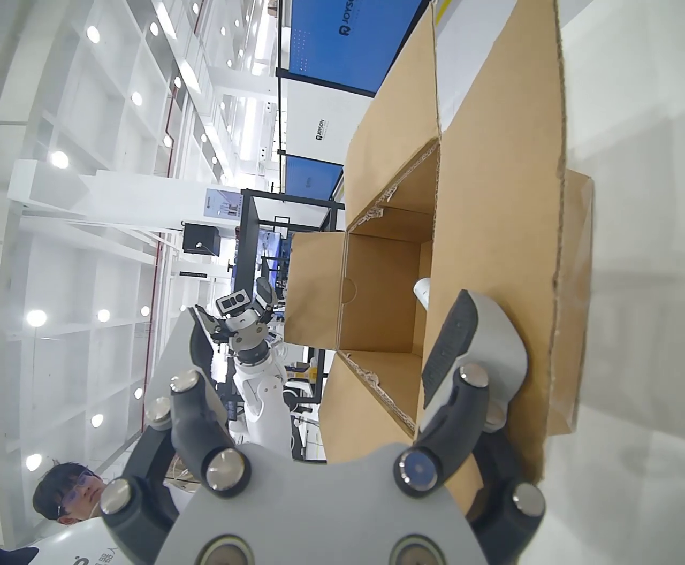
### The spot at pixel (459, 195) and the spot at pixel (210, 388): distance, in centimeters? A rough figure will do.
15

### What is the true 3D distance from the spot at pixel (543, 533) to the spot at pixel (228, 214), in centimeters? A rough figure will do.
414

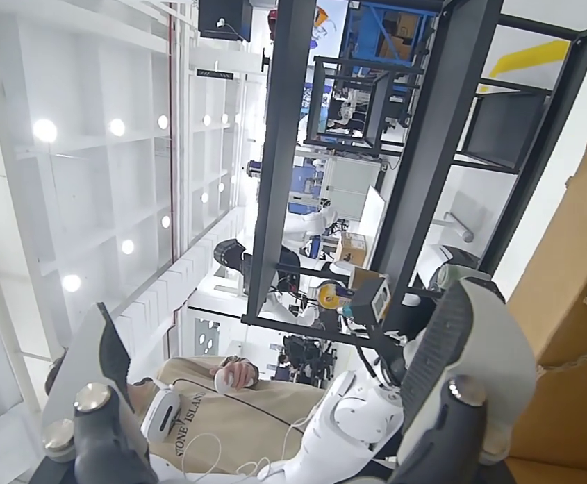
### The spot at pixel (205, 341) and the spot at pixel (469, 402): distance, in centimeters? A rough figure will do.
547

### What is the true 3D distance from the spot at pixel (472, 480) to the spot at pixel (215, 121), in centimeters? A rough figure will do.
623

